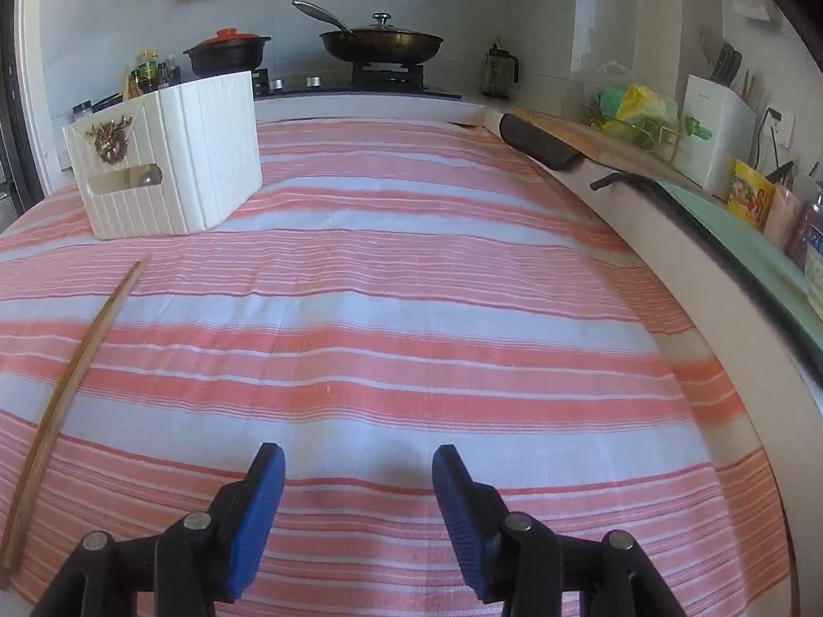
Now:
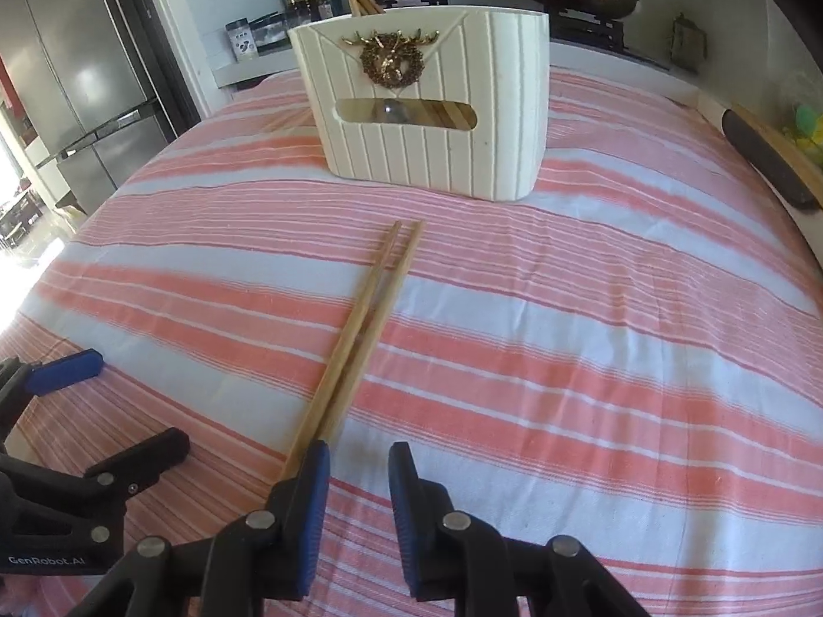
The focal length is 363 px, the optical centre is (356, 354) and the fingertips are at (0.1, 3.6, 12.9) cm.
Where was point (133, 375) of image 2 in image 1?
out of view
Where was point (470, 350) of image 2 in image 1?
[124, 333]
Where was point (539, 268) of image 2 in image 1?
[196, 271]
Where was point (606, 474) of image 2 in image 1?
[199, 399]
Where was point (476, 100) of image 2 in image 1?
[159, 160]
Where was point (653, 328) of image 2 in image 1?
[285, 290]
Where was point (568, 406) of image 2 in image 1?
[175, 355]
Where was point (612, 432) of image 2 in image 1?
[212, 369]
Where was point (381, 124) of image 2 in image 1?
[113, 192]
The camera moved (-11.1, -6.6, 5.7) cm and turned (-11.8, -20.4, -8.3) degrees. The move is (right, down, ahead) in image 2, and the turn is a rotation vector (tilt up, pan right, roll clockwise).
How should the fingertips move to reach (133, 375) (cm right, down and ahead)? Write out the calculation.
In image 1: out of view, so can't triangulate
Depth by eye ≈ 18.3 cm
Right of the camera ≈ -13.0 cm
Down from the camera ≈ 1.3 cm
From the fingertips = (right, down, depth) − fingertips = (-13.0, 1.3, 18.3) − (0.1, 3.6, 12.9) = (-13.1, -2.3, 5.4) cm
Between the fingers? no
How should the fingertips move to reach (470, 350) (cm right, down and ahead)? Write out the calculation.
In image 1: (124, 333)
Lens distortion: too large to triangulate
Depth by eye ≈ 15.2 cm
Right of the camera = (x − centre x) × depth ÷ focal length = (470 − 356) × 15.2 ÷ 363 = 4.8 cm
Down from the camera = (y − centre y) × depth ÷ focal length = (350 − 354) × 15.2 ÷ 363 = -0.2 cm
From the fingertips = (right, down, depth) − fingertips = (4.8, -0.2, 15.2) − (0.1, 3.6, 12.9) = (4.7, -3.8, 2.3) cm
Between the fingers? no
